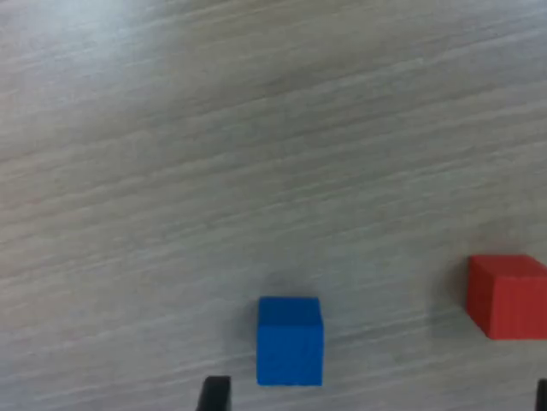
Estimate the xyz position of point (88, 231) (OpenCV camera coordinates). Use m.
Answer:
(-0.075, 0.010, 0.215)

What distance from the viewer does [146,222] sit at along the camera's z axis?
214mm

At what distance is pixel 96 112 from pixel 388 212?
123 mm

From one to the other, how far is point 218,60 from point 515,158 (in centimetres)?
12.3

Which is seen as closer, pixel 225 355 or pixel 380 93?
pixel 380 93

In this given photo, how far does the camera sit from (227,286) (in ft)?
0.722

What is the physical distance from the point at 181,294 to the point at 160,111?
0.249 ft

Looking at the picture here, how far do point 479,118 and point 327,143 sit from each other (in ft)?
0.196

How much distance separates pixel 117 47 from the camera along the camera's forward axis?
19.9cm

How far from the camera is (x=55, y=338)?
22.5 cm

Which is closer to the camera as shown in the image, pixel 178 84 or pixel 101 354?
pixel 178 84

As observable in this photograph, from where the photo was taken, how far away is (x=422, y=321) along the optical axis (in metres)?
0.224

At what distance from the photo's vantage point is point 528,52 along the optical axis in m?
0.201

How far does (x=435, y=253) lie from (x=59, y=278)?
15.6 cm

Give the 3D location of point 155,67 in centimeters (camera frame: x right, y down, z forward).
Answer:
(-4.5, -5.3, 20.1)

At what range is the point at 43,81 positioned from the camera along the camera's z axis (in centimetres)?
20.2

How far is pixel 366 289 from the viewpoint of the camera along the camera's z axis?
0.221 metres

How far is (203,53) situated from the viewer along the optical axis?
0.655 ft

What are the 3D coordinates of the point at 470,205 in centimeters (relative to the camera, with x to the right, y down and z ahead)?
(8.0, -0.1, 21.3)

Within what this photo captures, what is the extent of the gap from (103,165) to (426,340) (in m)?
0.153

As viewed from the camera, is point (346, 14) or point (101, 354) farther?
point (101, 354)
